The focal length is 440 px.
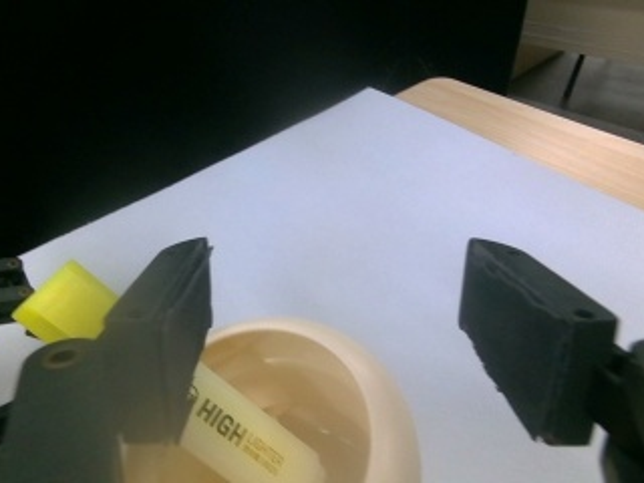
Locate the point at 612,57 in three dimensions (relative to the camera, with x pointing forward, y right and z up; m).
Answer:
(1.347, 0.866, 0.551)

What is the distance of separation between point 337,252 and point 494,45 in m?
1.101

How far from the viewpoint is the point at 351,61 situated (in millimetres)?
954

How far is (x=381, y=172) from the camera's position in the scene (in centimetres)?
38.5

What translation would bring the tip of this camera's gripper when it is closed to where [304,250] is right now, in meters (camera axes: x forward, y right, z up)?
(0.217, -0.016, 0.000)

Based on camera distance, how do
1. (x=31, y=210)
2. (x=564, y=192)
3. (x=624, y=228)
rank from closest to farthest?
(x=624, y=228)
(x=564, y=192)
(x=31, y=210)

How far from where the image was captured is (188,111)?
764 millimetres

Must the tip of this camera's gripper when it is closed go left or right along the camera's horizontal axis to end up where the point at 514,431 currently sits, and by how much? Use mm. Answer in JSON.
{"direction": "right", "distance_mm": 90}

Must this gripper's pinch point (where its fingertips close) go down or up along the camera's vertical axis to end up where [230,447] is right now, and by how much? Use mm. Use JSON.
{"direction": "down", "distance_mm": 63}

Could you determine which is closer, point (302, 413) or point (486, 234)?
point (302, 413)

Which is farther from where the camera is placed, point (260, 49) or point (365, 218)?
point (260, 49)

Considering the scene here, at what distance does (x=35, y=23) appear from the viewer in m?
0.580

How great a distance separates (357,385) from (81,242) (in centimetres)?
34.3

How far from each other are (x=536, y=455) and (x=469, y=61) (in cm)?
117.2

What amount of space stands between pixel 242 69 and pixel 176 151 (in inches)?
7.61

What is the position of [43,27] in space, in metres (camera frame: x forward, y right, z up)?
(0.587, -0.391, 0.301)

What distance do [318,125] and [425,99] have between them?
0.138 metres

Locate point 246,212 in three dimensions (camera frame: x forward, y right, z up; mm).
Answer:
(379, -66, 26)

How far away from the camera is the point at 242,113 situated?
2.723 feet

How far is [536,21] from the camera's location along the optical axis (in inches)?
57.98

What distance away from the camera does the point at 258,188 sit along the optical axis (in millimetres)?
403

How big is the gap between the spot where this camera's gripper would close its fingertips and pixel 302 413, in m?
0.131

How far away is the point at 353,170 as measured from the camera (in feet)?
1.299

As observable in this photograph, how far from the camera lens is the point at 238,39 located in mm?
758

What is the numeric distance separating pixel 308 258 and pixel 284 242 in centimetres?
2.9

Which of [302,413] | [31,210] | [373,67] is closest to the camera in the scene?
[302,413]

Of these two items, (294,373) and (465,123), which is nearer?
(294,373)
